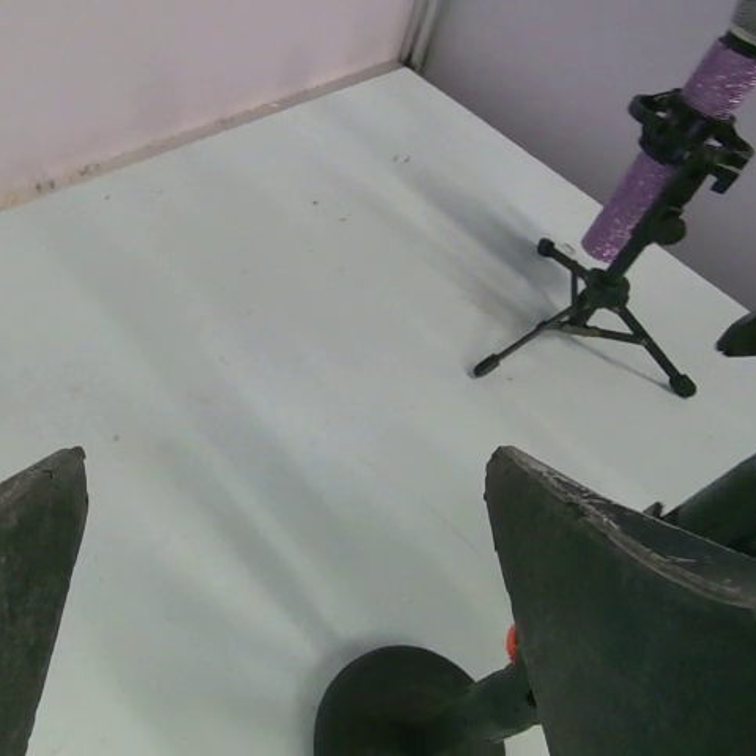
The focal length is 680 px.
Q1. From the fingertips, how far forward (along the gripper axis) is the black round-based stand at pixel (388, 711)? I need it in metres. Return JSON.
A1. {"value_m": 0.023}

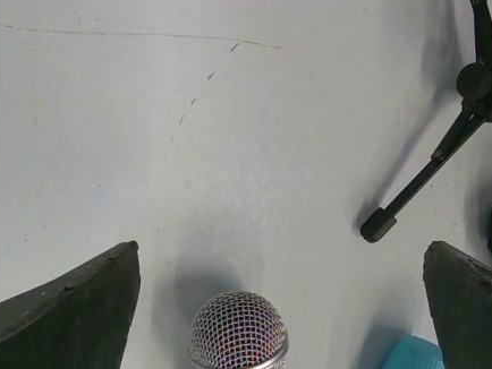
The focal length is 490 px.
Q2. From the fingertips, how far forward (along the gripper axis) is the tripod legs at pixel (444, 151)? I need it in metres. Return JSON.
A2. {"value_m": 0.131}

